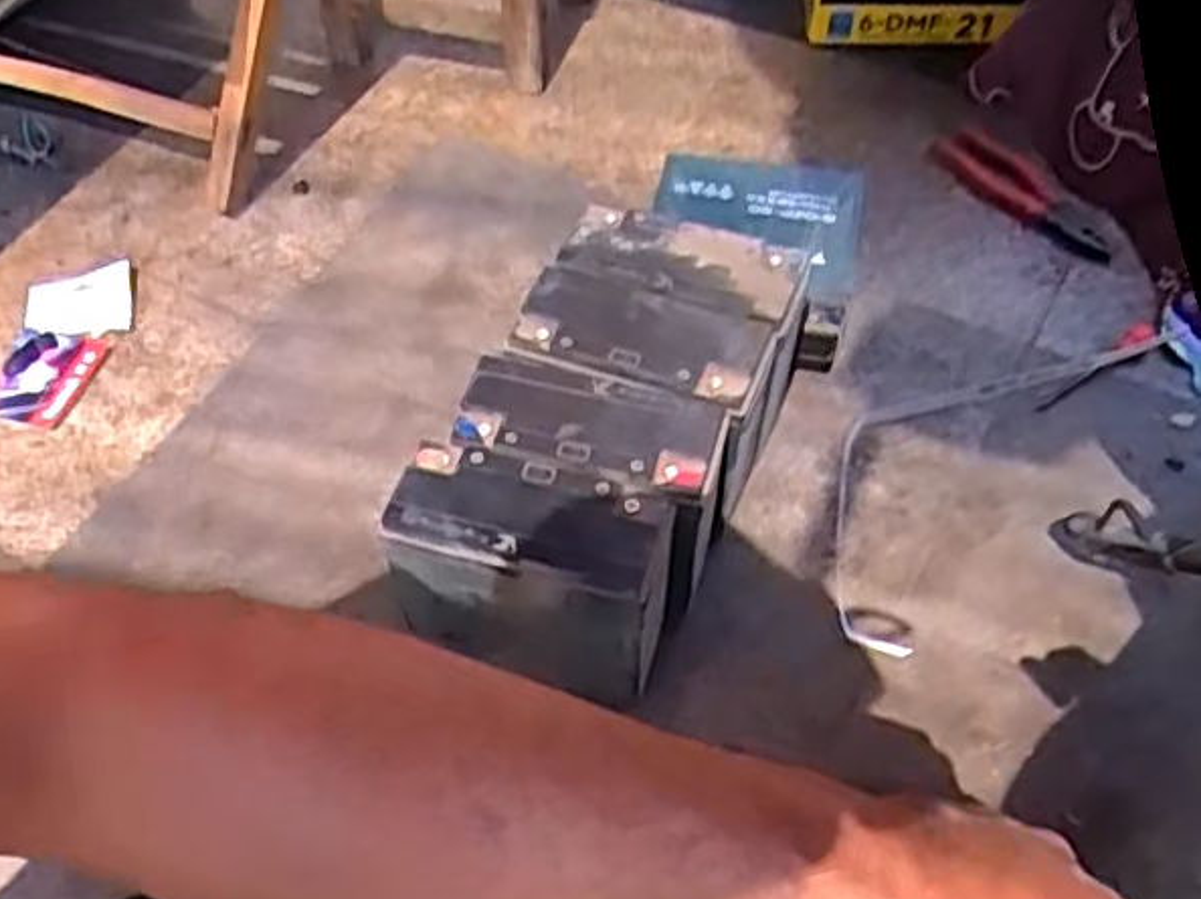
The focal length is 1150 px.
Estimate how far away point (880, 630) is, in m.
0.838
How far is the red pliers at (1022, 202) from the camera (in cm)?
107.7
